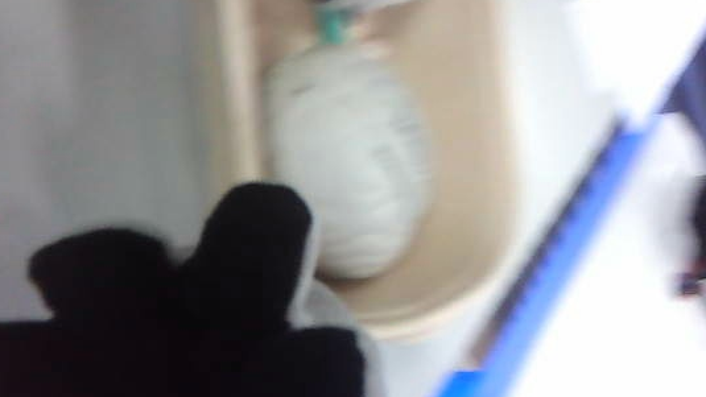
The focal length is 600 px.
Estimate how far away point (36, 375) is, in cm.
10.0
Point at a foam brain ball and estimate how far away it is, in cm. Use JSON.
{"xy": [347, 137], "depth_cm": 15.6}
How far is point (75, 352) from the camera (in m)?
0.098
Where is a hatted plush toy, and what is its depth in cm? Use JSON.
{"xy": [215, 369], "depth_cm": 8.6}
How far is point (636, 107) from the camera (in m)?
0.394
